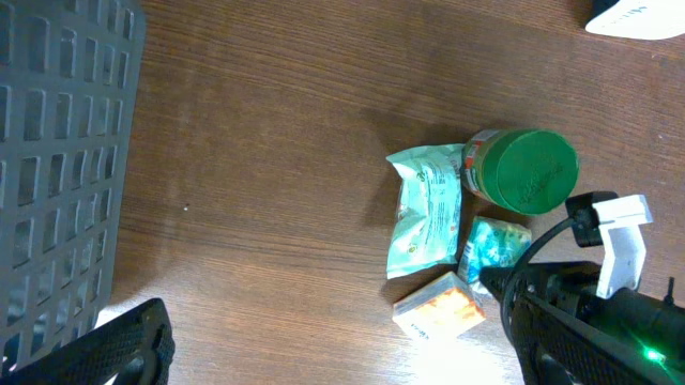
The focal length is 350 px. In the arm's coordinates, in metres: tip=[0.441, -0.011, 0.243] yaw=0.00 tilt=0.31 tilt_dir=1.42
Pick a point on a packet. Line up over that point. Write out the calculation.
Packet: at (426, 165)
Where the gripper would land: (330, 189)
Offset right in the picture ≈ 0.081 m
Offset up in the picture ≈ 0.028 m
Picture right, in the arm's axes = (cos(yaw), sin(yaw)) = (cos(0.00), sin(0.00)) = (1.000, 0.000)
Picture up, in the arm's axes = (-sin(yaw), cos(yaw)) = (0.000, 1.000)
Move = offset right · picture right + offset up · picture up = 0.081 · (1.000, 0.000) + 0.028 · (0.000, 1.000) = (0.081, 0.028) m
Target = tip + move = (0.441, -0.011) + (0.081, 0.028) = (0.522, 0.017) m
Length of the move = √(0.081² + 0.028²) = 0.086 m
Lined up already (within 0.02 m)? 0.086 ≥ 0.02, so no
